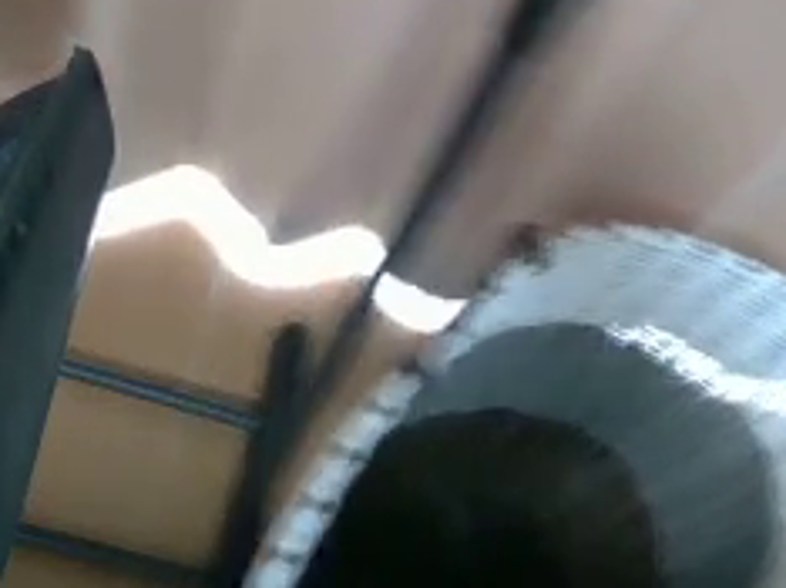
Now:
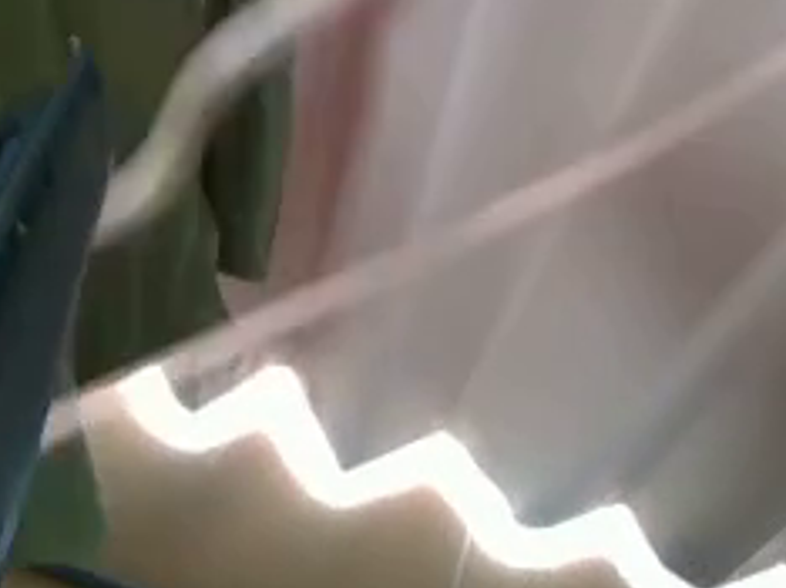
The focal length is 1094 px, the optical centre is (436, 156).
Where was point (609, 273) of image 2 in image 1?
out of view
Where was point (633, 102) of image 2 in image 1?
out of view
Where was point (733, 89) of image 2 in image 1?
out of view
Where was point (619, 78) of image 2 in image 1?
out of view
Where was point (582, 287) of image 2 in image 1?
out of view
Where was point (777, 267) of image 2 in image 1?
out of view
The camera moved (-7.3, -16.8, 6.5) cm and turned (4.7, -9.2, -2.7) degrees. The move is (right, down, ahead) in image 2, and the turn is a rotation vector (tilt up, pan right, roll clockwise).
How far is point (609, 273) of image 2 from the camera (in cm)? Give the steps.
Match in image 1: out of view, so can't triangulate
Depth by eye: about 74.1 cm
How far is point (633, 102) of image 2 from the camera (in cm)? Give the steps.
Match in image 1: out of view, so can't triangulate
Depth by eye: about 60.3 cm
